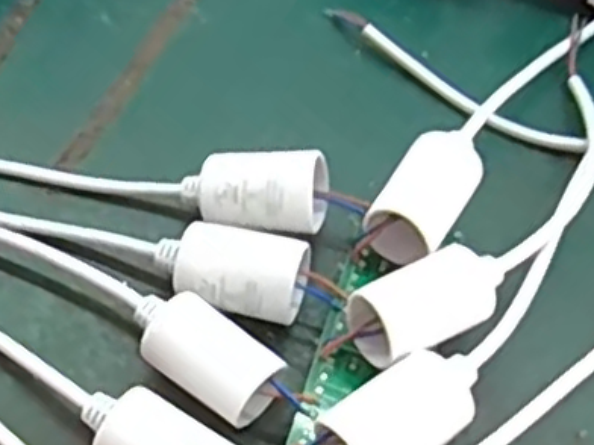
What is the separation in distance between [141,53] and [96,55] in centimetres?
2.0

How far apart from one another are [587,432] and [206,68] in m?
0.215

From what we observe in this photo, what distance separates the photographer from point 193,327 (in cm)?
30.2

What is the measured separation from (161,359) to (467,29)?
0.224 metres

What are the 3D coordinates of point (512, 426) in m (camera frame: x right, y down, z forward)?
(0.066, 0.062, 0.279)

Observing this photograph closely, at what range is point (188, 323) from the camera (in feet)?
0.990

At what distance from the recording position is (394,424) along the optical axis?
0.274 meters

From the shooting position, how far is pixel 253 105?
0.395m

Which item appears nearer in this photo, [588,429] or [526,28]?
[588,429]

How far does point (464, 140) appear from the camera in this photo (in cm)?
34.4

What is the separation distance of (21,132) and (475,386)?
0.676ft

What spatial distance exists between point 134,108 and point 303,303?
11.8 centimetres

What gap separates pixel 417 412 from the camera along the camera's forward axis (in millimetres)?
278

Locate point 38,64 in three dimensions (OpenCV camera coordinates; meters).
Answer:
(-0.112, -0.068, 0.393)

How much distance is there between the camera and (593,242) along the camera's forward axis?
352 millimetres

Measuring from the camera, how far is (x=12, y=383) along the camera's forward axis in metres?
0.309

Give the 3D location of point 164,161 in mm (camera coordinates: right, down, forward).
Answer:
(-55, -25, 373)

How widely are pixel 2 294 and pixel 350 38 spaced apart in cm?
19.3

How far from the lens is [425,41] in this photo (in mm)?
417

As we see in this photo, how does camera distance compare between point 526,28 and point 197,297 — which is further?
point 526,28
